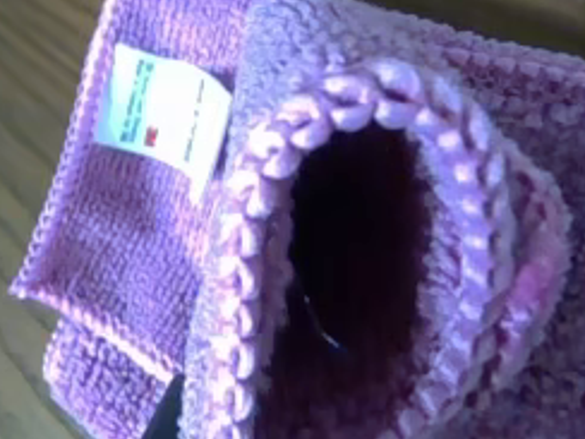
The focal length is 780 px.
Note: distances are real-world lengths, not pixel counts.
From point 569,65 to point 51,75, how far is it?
124 mm

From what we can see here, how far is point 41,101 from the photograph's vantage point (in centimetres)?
19.1

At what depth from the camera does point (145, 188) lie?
15.4 centimetres

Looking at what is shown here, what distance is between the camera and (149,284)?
0.15 m

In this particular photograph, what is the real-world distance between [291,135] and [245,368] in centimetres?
2.0

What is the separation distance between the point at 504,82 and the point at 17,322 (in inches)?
5.27

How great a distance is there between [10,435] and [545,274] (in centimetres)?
15.6

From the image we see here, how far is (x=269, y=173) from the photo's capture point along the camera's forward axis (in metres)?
0.07

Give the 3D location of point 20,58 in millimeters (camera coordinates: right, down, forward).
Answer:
(-71, -42, 194)

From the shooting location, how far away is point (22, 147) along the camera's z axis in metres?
0.19

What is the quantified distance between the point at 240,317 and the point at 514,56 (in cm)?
7.5

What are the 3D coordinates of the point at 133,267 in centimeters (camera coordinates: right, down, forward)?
(-3.2, 0.9, 15.6)

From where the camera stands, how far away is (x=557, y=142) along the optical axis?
12.0 centimetres

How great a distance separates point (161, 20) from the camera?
14.9 centimetres

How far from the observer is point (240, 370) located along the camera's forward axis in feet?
0.23

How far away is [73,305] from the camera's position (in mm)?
159

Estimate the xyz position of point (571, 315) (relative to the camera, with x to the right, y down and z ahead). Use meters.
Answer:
(0.042, 0.014, 0.123)
